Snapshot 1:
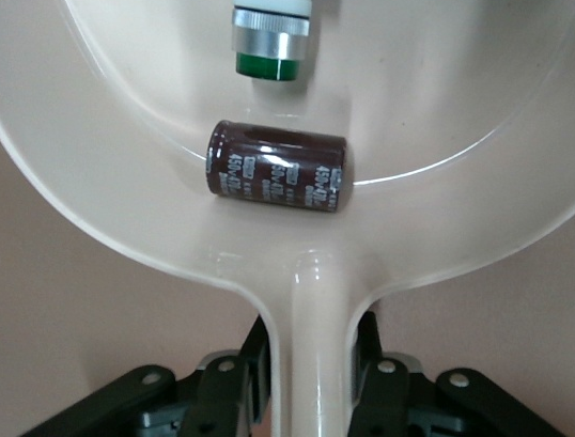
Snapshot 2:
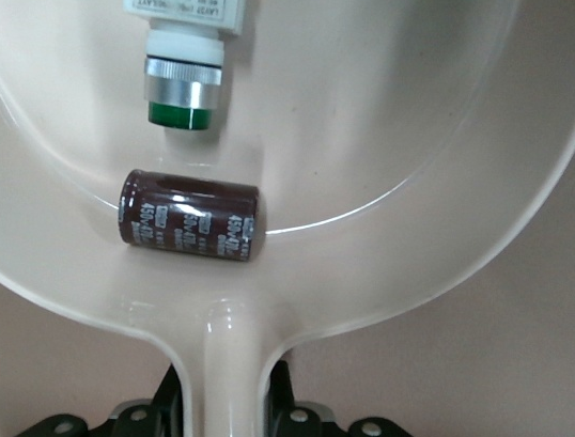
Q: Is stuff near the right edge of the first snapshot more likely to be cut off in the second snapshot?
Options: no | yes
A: no
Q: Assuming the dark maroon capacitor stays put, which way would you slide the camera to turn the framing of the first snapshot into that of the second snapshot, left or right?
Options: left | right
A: right
